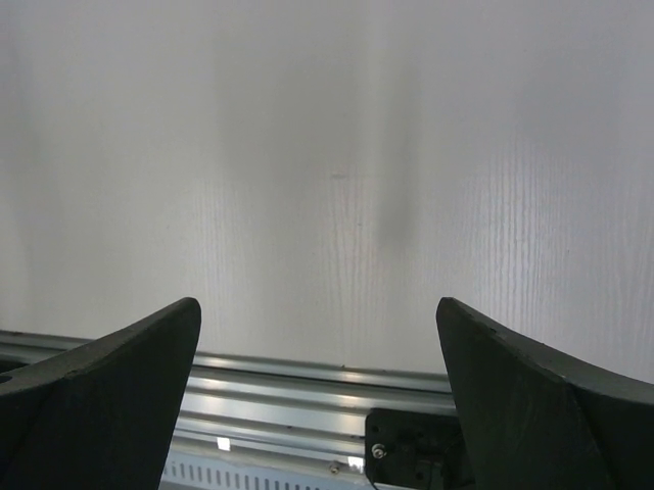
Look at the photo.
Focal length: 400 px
Which is farther away in this picture, the surface at (458, 330) or the surface at (469, 233)? Tell me briefly.
The surface at (469, 233), by depth.
Find a rail and give the pixel.
(296, 372)
